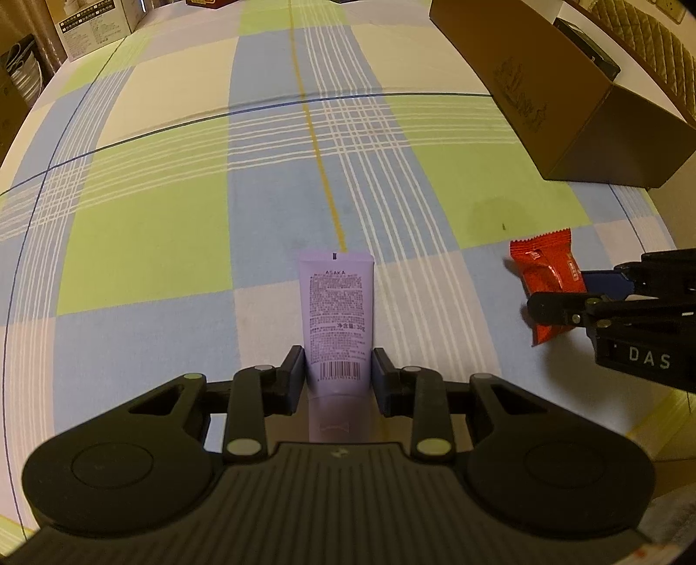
Depth-wise, of the spot at (296, 13) and the lilac tube near (336, 313), the nearer is the lilac tube near (336, 313).
The z-distance from the camera to the packet near (546, 283) is 16.5 cm.
The estimated depth of the spot at (612, 292) from the camera is 13.8 cm.
Between the spot at (126, 88) and the spot at (399, 224), the one lying at greater depth is the spot at (126, 88).
The distance separating the lilac tube near (336, 313) and the spot at (612, 292) is roughly 16.1 cm.
Of the spot at (285, 154) and the spot at (180, 253), the camera is closer to the spot at (180, 253).
Going straight from the spot at (285, 154) to the spot at (296, 13) covers 30.7 cm.
